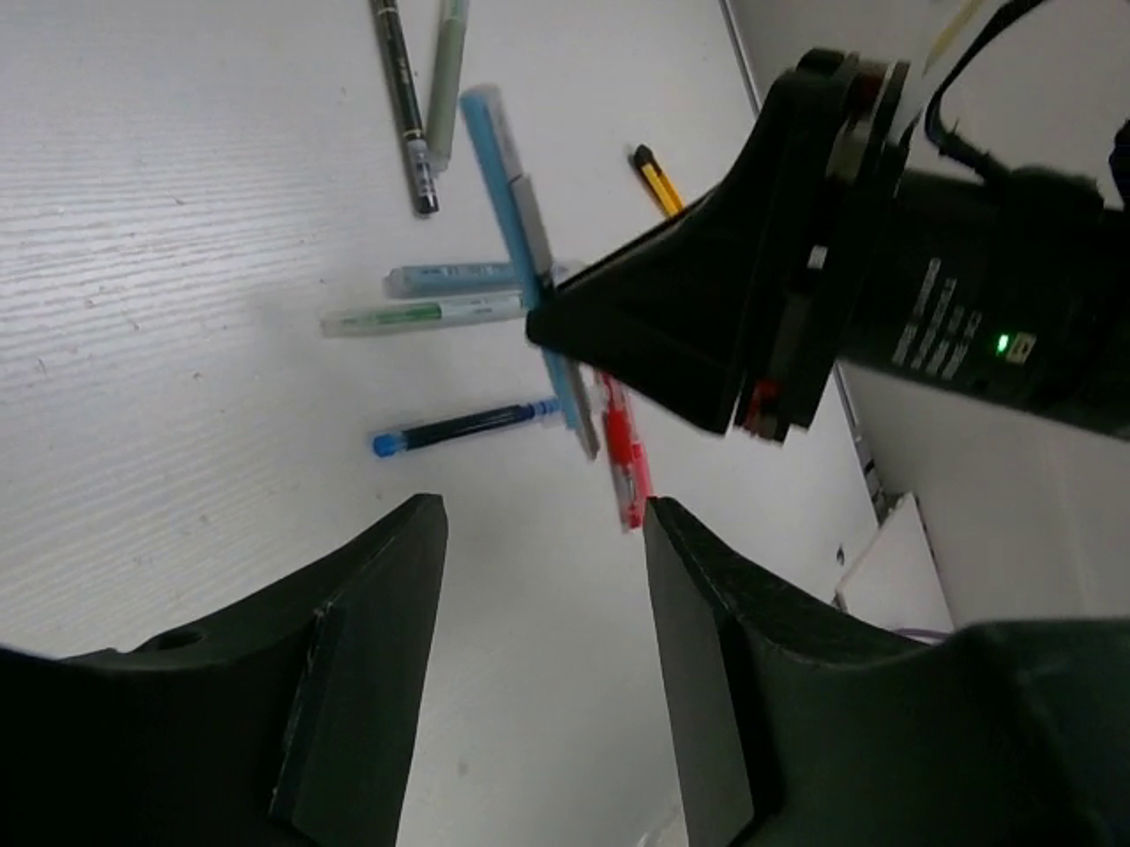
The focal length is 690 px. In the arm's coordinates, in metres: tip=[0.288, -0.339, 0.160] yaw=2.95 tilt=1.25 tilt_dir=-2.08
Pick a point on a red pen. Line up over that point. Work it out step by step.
Red pen: pixel (625, 449)
Where the gripper would land: (277, 547)
Offset right in the picture ≈ 0.185 m
Offset up in the picture ≈ 0.062 m
Picture right, in the arm's axes = (cos(yaw), sin(yaw)) = (cos(2.95), sin(2.95)) = (-0.982, 0.190)
Picture up, in the arm's axes = (-sin(yaw), cos(yaw)) = (-0.190, -0.982)
Move = offset right × picture right + offset up × picture up = 0.185 × (-0.982, 0.190) + 0.062 × (-0.190, -0.982) = (-0.193, -0.026) m
Target = tip + move = (0.288, -0.339) + (-0.193, -0.026) = (0.095, -0.365) m
Length of the move = √((-0.193)² + (-0.026)²) = 0.195 m
Already lined up (within 0.02 m)? 0.195 ≥ 0.02, so no
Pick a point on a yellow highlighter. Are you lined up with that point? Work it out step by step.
Yellow highlighter: pixel (645, 163)
Where the gripper would land: (277, 547)
Offset right in the picture ≈ 0.201 m
Offset up in the picture ≈ 0.249 m
Picture right, in the arm's axes = (cos(yaw), sin(yaw)) = (cos(2.95), sin(2.95)) = (-0.982, 0.190)
Picture up, in the arm's axes = (-sin(yaw), cos(yaw)) = (-0.190, -0.982)
Move = offset right × picture right + offset up × picture up = 0.201 × (-0.982, 0.190) + 0.249 × (-0.190, -0.982) = (-0.245, -0.206) m
Target = tip + move = (0.288, -0.339) + (-0.245, -0.206) = (0.043, -0.545) m
Length of the move = √((-0.245)² + (-0.206)²) = 0.320 m
Lined up (within 0.02 m)? 0.320 ≥ 0.02, so no
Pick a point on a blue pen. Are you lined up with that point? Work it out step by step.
Blue pen: pixel (500, 419)
Where the gripper would land: (277, 547)
Offset right in the picture ≈ 0.097 m
Offset up in the picture ≈ 0.065 m
Picture right, in the arm's axes = (cos(yaw), sin(yaw)) = (cos(2.95), sin(2.95)) = (-0.982, 0.190)
Picture up, in the arm's axes = (-sin(yaw), cos(yaw)) = (-0.190, -0.982)
Move = offset right × picture right + offset up × picture up = 0.097 × (-0.982, 0.190) + 0.065 × (-0.190, -0.982) = (-0.108, -0.045) m
Target = tip + move = (0.288, -0.339) + (-0.108, -0.045) = (0.180, -0.384) m
Length of the move = √((-0.108)² + (-0.045)²) = 0.117 m
Lined up (within 0.02 m)? 0.117 ≥ 0.02, so no
